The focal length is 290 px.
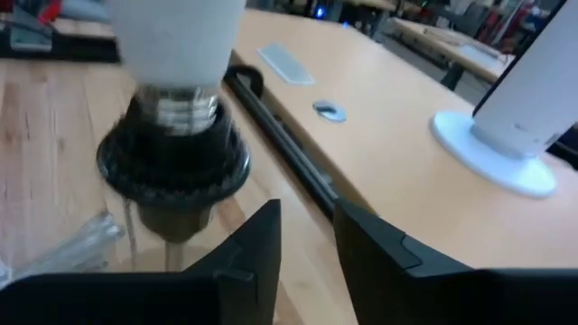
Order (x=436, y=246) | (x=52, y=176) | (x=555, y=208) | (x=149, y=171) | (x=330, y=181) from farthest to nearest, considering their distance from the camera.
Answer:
(x=555, y=208), (x=330, y=181), (x=436, y=246), (x=52, y=176), (x=149, y=171)

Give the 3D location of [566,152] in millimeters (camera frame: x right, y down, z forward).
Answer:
(1181, -37, 1230)

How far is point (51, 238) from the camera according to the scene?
0.866 ft

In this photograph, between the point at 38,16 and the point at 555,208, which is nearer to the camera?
the point at 38,16

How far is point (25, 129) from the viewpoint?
350 millimetres

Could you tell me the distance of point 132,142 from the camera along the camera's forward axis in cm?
9.3

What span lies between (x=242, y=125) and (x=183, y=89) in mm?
408

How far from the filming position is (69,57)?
0.476 m

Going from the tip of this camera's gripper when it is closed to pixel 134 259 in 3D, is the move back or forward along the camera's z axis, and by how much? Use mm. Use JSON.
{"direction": "forward", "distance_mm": 163}

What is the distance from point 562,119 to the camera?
0.566 metres

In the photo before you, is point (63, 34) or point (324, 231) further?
point (63, 34)

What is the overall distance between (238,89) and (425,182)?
37.8cm

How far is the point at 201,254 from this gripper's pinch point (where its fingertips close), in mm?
223

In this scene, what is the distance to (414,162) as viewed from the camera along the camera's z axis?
21.88 inches

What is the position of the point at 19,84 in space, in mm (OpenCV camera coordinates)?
(-370, -106, 404)

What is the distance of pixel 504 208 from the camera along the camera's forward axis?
52.5cm

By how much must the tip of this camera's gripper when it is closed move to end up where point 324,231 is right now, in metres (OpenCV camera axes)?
(0.037, 0.070, 0.259)

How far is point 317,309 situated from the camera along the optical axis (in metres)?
0.288

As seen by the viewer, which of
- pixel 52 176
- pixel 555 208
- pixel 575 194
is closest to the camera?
pixel 52 176

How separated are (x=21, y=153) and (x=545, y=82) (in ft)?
2.687

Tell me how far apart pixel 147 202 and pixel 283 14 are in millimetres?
1187

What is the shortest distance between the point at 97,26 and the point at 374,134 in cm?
60.2

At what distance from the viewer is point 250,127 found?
49.2cm

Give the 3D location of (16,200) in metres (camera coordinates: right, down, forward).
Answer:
(-0.260, 0.039, 0.281)

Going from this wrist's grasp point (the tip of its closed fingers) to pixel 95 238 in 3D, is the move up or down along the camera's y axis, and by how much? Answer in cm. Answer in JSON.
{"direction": "down", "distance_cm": 4.5}

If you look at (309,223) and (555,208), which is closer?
(309,223)

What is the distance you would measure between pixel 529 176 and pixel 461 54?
83.8cm
